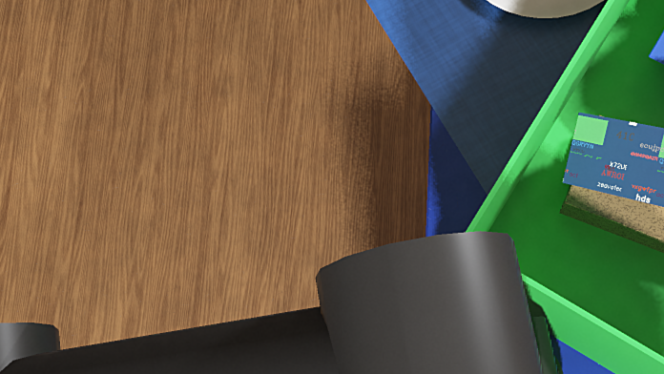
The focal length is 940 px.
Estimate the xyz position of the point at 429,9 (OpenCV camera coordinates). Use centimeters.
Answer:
(10.2, -18.6, 98.8)

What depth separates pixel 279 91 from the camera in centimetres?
182.0

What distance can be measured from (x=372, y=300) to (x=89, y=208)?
1.491 m

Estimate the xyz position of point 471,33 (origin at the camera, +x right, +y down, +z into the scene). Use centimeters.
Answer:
(14.5, -15.8, 97.6)

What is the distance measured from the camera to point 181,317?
1728 mm

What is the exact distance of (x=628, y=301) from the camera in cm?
88.8

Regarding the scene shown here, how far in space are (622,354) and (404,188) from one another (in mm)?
988

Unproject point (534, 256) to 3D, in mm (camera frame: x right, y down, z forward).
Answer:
(196, 67, 908)

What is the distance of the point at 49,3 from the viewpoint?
192.2 centimetres

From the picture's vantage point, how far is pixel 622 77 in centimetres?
94.4

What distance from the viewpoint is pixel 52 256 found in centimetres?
178.5

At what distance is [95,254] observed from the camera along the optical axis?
1.777m

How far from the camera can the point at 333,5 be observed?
1.854 m

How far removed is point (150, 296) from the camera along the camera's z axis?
1745 millimetres
